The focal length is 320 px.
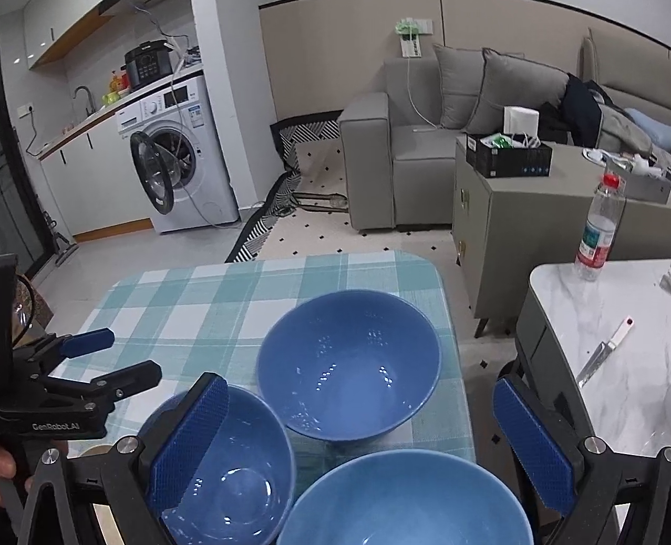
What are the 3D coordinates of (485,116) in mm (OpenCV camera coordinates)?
(650, -702, 1199)

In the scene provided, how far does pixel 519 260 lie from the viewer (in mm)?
657

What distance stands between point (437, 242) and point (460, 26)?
1.28m

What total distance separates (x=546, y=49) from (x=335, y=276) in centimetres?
194.1

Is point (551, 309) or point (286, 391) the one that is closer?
point (286, 391)

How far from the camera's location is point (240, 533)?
0.21 metres

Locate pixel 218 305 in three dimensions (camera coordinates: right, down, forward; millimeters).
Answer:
(-189, 51, 495)

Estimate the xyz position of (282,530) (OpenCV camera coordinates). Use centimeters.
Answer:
(-3.9, 16.8, 16.0)

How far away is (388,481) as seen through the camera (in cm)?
20.3

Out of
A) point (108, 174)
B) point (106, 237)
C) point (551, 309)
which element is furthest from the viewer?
point (106, 237)

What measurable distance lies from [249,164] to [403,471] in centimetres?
159.3

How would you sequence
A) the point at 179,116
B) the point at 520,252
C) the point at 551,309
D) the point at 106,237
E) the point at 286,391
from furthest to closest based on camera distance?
the point at 106,237
the point at 179,116
the point at 520,252
the point at 551,309
the point at 286,391

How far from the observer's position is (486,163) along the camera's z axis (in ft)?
1.98

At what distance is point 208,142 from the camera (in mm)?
1423

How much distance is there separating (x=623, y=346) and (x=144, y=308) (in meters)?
0.86

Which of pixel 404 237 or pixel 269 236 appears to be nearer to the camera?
pixel 404 237

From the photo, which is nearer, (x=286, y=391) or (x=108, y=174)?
(x=286, y=391)

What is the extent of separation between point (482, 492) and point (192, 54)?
1871 millimetres

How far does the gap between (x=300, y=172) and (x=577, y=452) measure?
2124 mm

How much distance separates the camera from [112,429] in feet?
1.07

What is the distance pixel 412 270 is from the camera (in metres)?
0.48

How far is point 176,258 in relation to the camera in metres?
1.56

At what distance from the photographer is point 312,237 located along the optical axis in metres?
1.47
